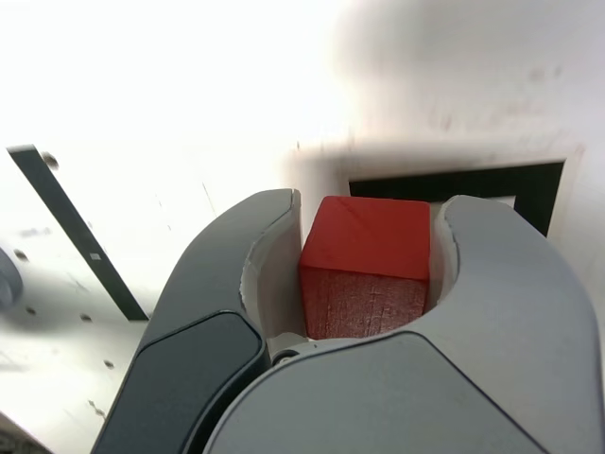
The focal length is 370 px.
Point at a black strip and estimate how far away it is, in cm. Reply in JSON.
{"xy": [25, 156], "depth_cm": 21.0}
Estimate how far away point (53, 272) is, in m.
0.271
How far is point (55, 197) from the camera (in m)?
0.226
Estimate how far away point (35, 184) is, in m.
0.222
